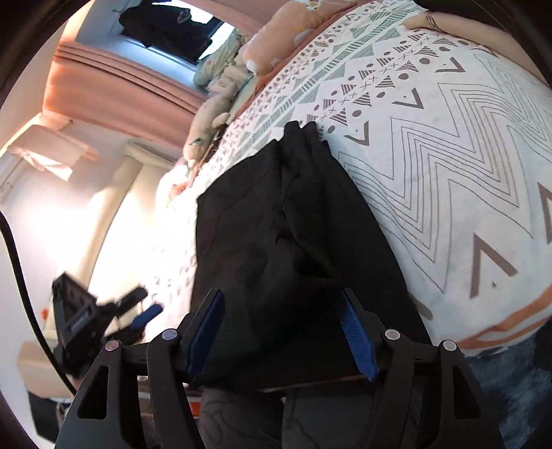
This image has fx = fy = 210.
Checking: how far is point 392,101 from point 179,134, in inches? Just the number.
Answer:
72.8
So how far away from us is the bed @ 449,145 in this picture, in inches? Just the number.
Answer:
4.3
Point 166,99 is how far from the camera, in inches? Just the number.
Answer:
49.1
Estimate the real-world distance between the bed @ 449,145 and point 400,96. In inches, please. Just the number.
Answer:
3.6
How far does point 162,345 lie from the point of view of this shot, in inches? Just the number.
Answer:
2.4
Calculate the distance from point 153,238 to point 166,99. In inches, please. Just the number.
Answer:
45.4
